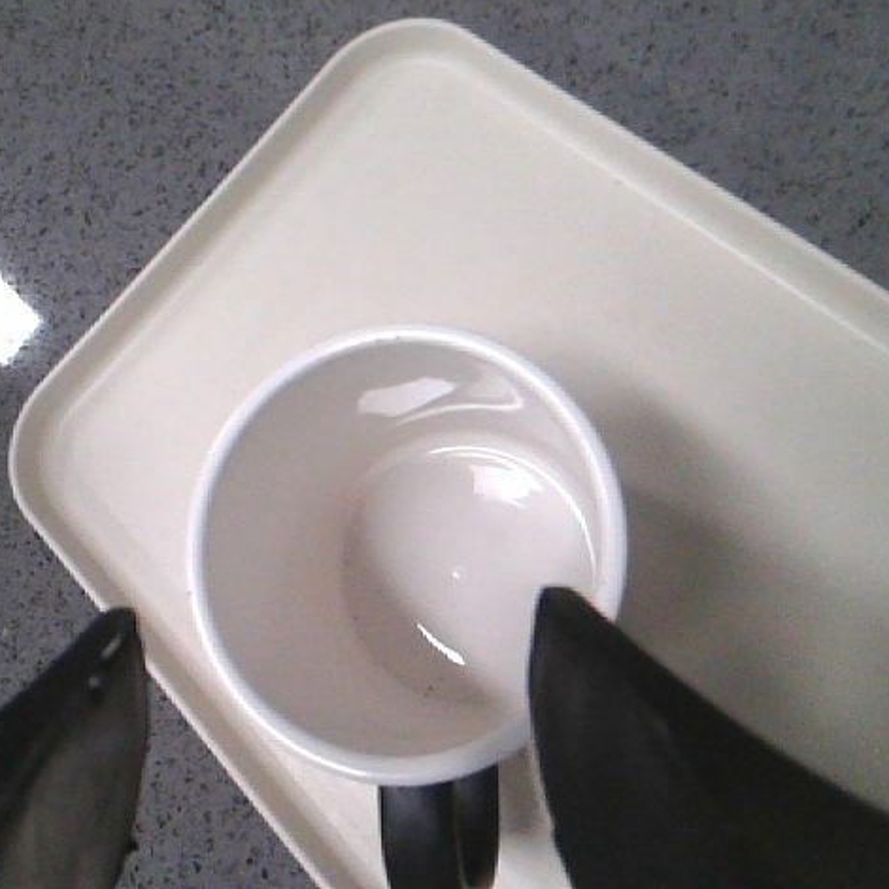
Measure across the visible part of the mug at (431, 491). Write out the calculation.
Actual span ≈ 9.5 cm
Opposite edges: (308, 757), (499, 345)
Apparent span = sqrt((499 - 308)^2 + (757 - 345)^2) = 454 px
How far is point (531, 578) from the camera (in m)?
0.27
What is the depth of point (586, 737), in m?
0.09
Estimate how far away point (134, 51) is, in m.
0.37
